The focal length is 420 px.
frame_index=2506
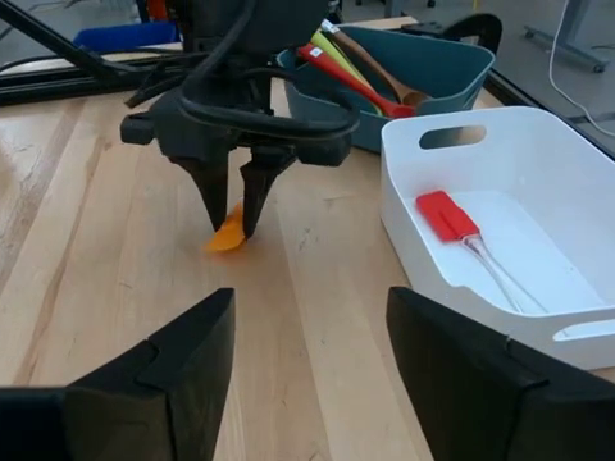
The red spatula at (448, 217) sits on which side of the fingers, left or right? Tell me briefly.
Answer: Hmm, right.
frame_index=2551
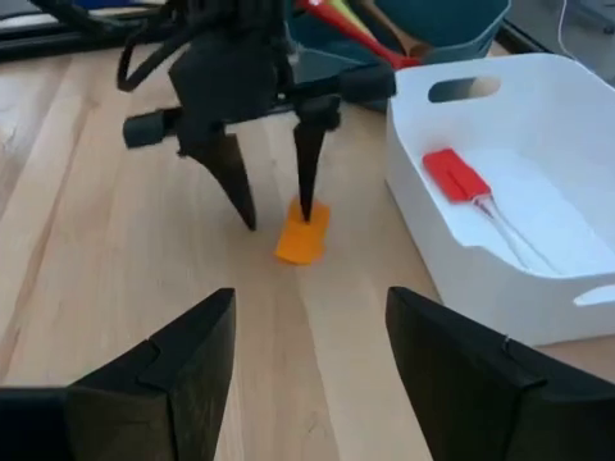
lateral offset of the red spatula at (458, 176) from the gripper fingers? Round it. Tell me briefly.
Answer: About 5 in right.
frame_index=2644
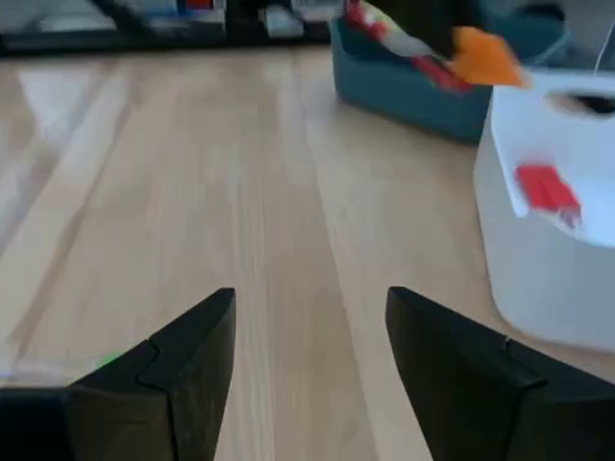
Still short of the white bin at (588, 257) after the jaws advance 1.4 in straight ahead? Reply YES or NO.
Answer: YES
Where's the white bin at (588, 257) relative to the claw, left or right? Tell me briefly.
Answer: Hmm, right.
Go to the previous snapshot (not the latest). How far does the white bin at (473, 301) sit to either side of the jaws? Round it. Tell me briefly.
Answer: About 4 in right, I think.
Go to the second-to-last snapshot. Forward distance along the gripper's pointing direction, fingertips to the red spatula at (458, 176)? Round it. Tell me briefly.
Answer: 9 in forward.
